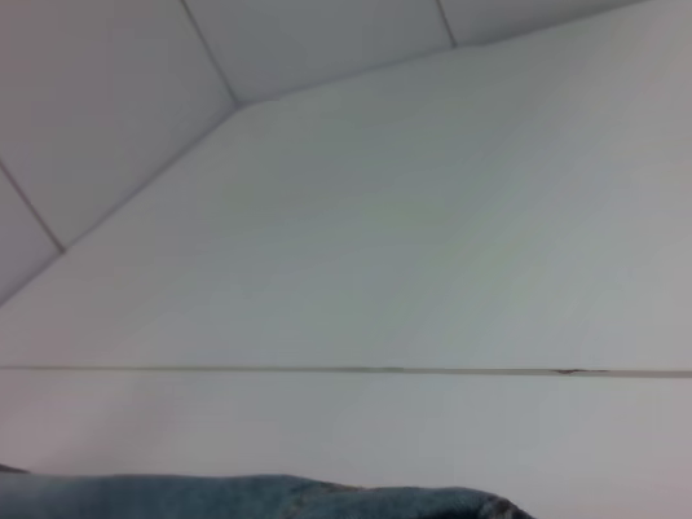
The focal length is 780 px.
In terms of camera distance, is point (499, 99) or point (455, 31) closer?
point (499, 99)

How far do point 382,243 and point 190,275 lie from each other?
22.0 cm

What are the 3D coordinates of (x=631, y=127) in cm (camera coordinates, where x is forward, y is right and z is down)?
(60.6, 22.3, -10.3)

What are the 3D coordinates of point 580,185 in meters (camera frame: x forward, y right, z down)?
(0.561, 0.169, -0.053)

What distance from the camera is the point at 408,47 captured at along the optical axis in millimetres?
1028

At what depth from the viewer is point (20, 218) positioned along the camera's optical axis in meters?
0.938

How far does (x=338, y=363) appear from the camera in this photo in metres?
0.503

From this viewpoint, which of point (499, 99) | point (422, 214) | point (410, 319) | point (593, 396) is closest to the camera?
point (593, 396)

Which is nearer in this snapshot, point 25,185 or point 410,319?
point 410,319

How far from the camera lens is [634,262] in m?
0.456

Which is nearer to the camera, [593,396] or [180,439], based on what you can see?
[593,396]

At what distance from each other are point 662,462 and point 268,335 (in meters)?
0.314

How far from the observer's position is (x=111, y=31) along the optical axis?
1.042 metres

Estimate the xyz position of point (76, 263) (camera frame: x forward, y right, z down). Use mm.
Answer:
(942, -318, 4)

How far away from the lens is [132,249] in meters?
0.893

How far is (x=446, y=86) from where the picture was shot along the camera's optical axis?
2.930 ft

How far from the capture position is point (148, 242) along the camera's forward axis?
89.1 centimetres

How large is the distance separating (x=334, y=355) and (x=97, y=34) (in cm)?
69.5

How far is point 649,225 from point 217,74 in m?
0.842

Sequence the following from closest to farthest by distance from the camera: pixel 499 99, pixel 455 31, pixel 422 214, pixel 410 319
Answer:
pixel 410 319
pixel 422 214
pixel 499 99
pixel 455 31

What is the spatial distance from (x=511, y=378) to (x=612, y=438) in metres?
0.073

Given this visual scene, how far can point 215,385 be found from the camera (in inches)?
21.71

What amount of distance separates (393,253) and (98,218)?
54.7cm
